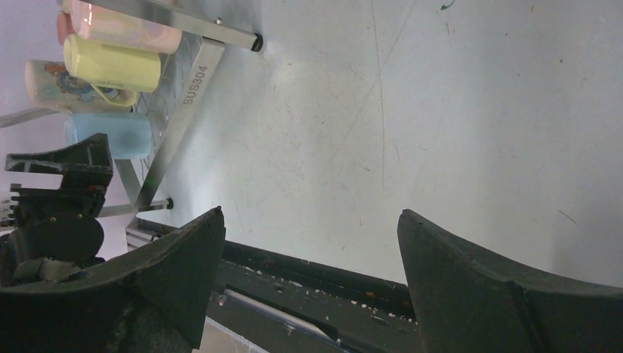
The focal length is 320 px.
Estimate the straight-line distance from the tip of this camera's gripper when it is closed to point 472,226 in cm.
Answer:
18.0

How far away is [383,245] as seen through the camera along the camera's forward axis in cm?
32.4

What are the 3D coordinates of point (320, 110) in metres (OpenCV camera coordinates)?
(0.007, -0.075, 0.360)

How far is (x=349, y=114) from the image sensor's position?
33.6 centimetres

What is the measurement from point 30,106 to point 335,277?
2.444ft

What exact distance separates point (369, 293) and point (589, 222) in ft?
0.678

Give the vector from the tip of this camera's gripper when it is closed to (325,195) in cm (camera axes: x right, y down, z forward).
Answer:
(1.5, 0.5, 21.8)

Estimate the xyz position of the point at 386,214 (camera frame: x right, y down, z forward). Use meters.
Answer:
(0.072, 0.038, 0.319)

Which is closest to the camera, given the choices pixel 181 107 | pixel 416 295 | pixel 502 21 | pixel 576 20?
pixel 416 295

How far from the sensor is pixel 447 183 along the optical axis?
0.904 feet

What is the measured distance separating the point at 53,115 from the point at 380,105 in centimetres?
75.4

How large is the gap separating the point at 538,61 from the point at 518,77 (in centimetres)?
1.6

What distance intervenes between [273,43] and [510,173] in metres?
0.305

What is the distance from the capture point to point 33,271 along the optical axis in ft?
0.957

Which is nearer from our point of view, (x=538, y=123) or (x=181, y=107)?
(x=538, y=123)

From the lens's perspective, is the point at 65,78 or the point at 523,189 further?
the point at 65,78

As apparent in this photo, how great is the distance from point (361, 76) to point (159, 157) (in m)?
0.350

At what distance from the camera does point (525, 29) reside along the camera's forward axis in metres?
0.228

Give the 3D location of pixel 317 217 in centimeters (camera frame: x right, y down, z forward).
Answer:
(0.4, 4.8, 37.9)

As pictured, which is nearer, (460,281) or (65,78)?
(460,281)

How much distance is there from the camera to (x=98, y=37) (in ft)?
1.316

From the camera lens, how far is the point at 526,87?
0.758 feet

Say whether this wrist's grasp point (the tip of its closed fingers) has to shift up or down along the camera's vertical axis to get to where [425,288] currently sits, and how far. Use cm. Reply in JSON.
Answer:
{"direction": "down", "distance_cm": 2.3}

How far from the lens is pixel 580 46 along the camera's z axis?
21.0 cm

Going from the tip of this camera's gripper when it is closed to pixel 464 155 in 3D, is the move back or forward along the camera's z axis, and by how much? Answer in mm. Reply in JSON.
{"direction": "forward", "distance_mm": 115}

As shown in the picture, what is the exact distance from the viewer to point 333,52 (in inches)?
13.45

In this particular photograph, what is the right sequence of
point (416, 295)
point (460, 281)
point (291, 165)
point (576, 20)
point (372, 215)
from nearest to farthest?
point (460, 281) < point (416, 295) < point (576, 20) < point (372, 215) < point (291, 165)
